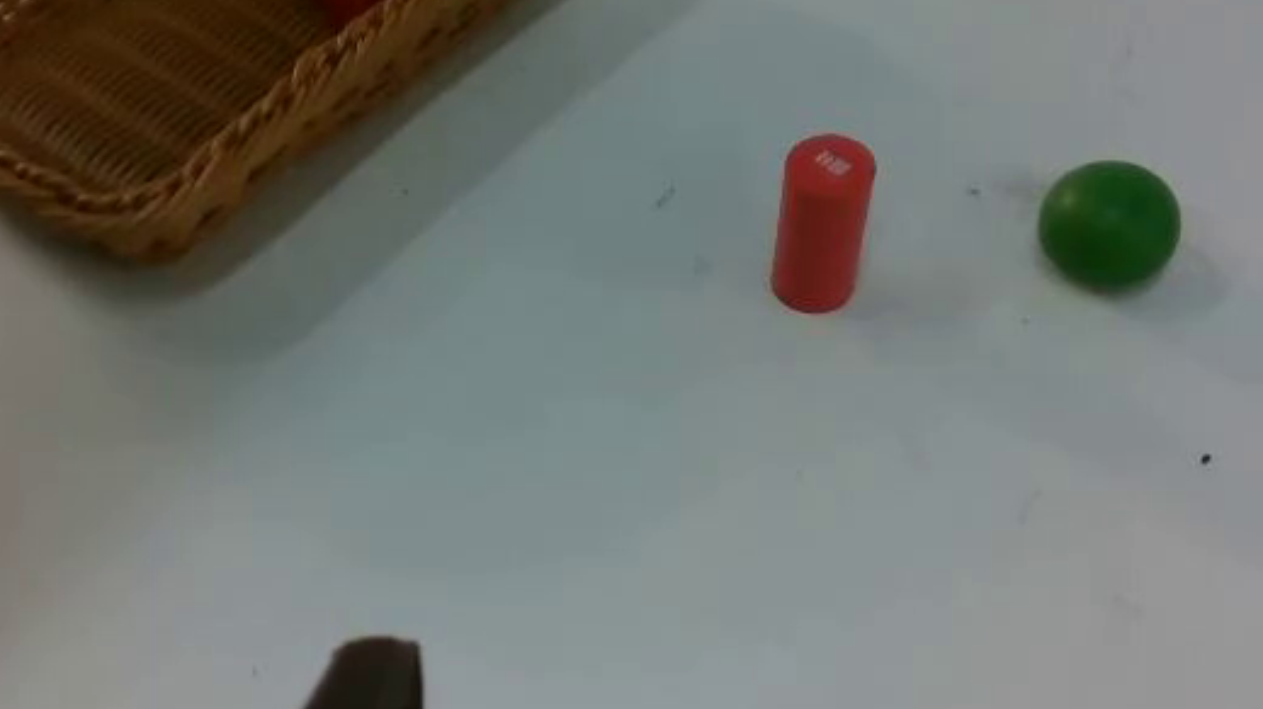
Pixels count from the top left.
<question>What distance separates the red cylinder at 829,173 from the camera?
A) 76.8cm
B) 48.0cm</question>
<answer>B) 48.0cm</answer>
<question>Please work out how wide the red cylinder at 829,173 is.
A) 5.8cm
B) 2.7cm</question>
<answer>B) 2.7cm</answer>
<question>How far is the ball at 1108,224 from where the picture was taken?
A) 27.2cm
B) 49.7cm</question>
<answer>B) 49.7cm</answer>
<question>How far back from the lens is the basket at 100,40?
A) 62.9cm
B) 21.8cm
C) 37.1cm</question>
<answer>A) 62.9cm</answer>
